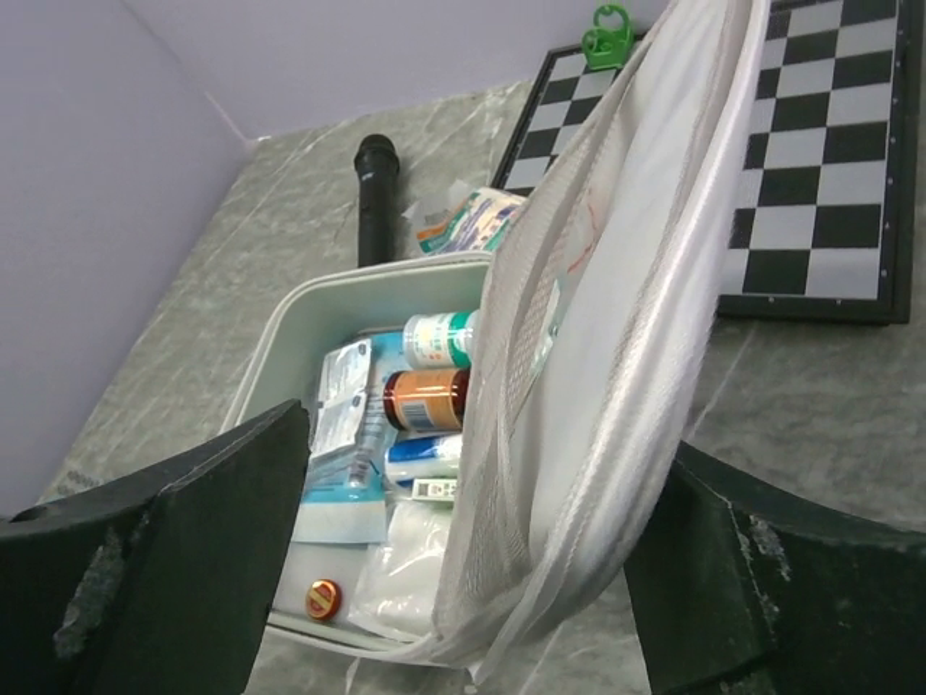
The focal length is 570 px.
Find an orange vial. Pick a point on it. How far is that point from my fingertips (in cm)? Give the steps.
Where the fingertips would meet: pixel (453, 415), depth ≈ 14.9 cm
Orange vial: pixel (423, 401), depth ≈ 39.5 cm
Forward = object depth − fingertip depth = 39.5 − 14.9 = 24.6 cm
Right of the fingertips ≈ -3.0 cm
Down from the fingertips ≈ 2.1 cm
Straight-line distance = √(forward² + right² + down²) = √(24.6² + (-3.0)² + 2.1²) = 24.9 cm
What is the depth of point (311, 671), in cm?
38.2
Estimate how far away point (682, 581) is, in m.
0.091
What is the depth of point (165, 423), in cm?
60.6
